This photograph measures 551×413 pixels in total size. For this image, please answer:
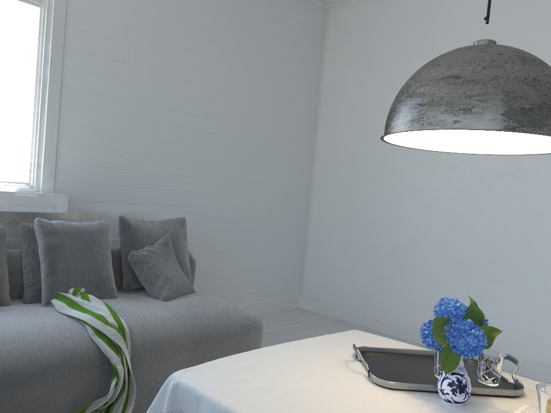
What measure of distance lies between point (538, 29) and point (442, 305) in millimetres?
3576

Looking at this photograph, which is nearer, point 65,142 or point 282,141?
point 65,142

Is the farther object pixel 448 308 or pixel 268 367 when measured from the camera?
pixel 268 367

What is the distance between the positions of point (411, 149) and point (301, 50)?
1759mm

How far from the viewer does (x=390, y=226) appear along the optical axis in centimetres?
508

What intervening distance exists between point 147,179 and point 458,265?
301 cm

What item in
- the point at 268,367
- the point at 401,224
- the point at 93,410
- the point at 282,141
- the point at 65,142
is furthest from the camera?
the point at 282,141

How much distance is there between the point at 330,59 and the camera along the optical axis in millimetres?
5703

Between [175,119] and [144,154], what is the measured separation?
455 millimetres

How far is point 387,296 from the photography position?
508 cm

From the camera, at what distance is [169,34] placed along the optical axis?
4276 millimetres

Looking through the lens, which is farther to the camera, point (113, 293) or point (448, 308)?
point (113, 293)

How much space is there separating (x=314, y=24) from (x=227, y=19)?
1349 mm

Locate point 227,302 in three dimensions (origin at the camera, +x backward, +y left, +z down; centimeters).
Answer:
(-362, 37, 66)

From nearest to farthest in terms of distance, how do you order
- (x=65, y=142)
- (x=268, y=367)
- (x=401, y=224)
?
(x=268, y=367) < (x=65, y=142) < (x=401, y=224)

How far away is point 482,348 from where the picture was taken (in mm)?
1512

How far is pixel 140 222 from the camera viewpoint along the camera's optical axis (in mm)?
3797

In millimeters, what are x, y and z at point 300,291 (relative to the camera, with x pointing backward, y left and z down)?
(-5920, -310, 951)

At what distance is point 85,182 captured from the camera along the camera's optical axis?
3.86 metres

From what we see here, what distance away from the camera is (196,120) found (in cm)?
458

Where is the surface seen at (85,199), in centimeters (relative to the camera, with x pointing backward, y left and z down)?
(-387, 154, -12)

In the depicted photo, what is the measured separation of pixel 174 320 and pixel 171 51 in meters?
2.49

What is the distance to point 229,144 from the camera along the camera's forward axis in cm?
490
